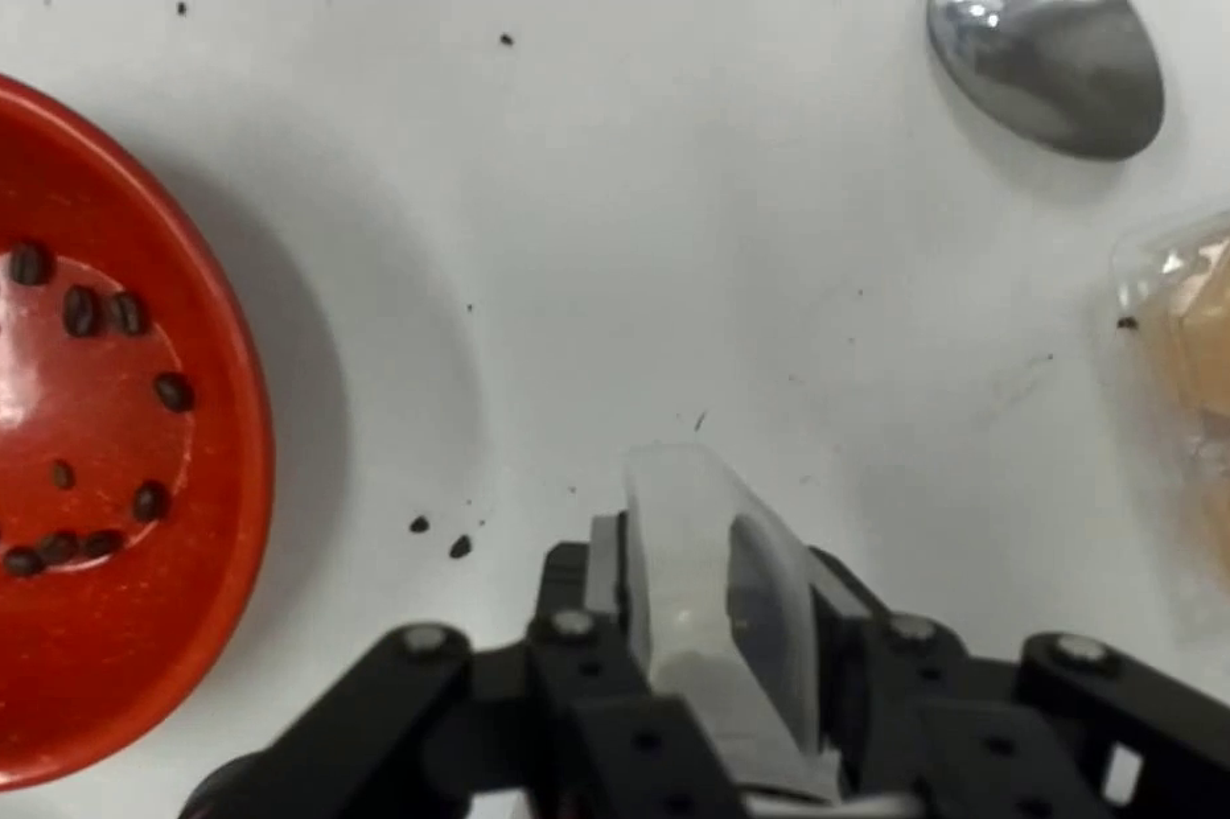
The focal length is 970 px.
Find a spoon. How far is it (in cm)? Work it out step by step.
Location: (1052, 64)
Edges: (954, 79), (1160, 79)
Apparent size = 1160 - 954 = 206 px
Real size ≈ 4.6 cm
Distance = focal length · real size / apparent size = 970 · 4.6 / 206 = 21.7 cm
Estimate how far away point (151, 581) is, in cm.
26.3
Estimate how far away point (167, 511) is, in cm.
27.3
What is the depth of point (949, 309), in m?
0.248
